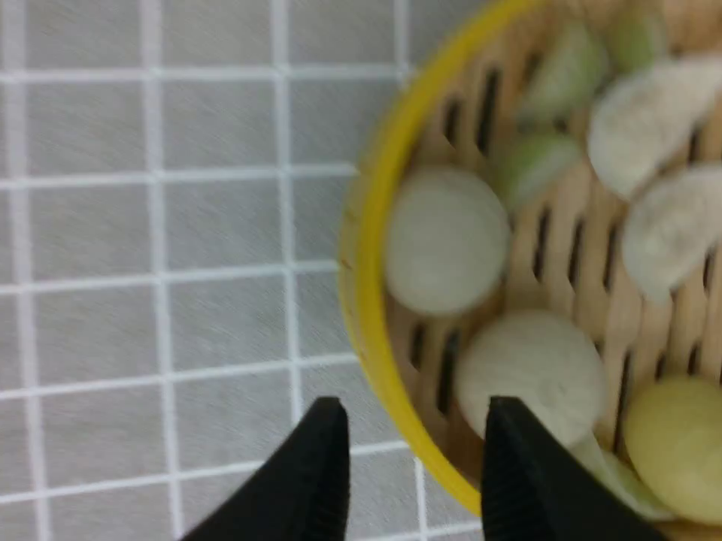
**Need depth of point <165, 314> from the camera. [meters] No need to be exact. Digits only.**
0.25

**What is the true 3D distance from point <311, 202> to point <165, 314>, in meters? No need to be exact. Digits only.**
0.07

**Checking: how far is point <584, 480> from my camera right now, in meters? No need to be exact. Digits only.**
0.08

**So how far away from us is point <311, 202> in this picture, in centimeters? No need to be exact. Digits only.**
26

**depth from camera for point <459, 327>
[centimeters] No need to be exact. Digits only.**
24

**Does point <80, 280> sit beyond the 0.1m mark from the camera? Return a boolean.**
True

